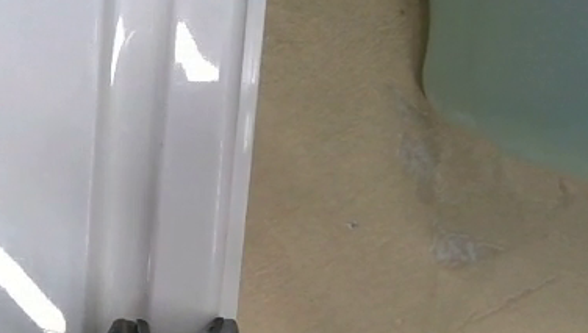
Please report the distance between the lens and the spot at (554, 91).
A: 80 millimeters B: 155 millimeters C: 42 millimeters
B
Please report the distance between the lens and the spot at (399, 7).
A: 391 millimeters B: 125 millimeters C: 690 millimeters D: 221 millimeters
D
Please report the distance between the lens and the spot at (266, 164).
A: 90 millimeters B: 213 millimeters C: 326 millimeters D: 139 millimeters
B
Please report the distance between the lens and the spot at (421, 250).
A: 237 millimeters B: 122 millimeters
A
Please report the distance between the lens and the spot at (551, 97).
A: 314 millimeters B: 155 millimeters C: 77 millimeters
B
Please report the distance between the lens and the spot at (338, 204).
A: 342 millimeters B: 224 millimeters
B
